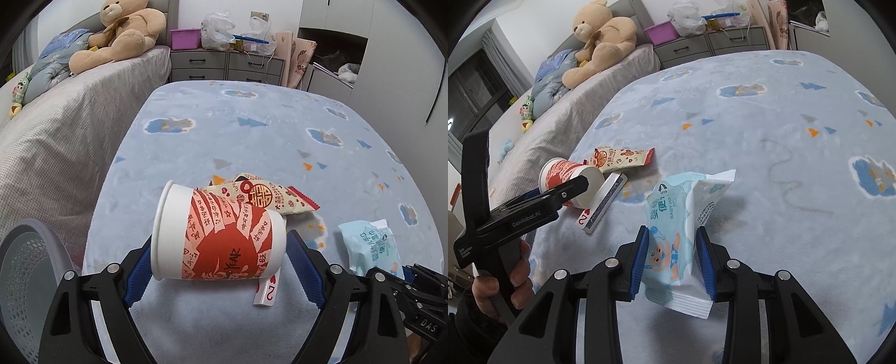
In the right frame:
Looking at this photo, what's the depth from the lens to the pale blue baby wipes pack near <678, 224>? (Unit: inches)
4.1 in
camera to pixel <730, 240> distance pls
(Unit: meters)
0.125 m
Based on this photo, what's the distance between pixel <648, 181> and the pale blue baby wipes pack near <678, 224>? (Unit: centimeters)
10.4 cm
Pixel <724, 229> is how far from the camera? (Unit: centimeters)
13.2 cm
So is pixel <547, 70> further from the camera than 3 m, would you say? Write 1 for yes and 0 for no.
0
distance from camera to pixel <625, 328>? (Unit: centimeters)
10.6 cm
